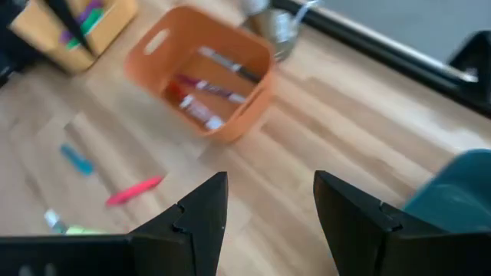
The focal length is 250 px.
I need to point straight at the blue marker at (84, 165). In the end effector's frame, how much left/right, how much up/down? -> The gripper should go 28.7 cm left and 13.1 cm down.
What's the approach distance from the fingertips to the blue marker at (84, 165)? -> Roughly 27.1 cm ahead of the tips.
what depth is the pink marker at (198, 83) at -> It's about 40.3 cm away.
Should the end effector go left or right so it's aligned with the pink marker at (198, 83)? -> Left!
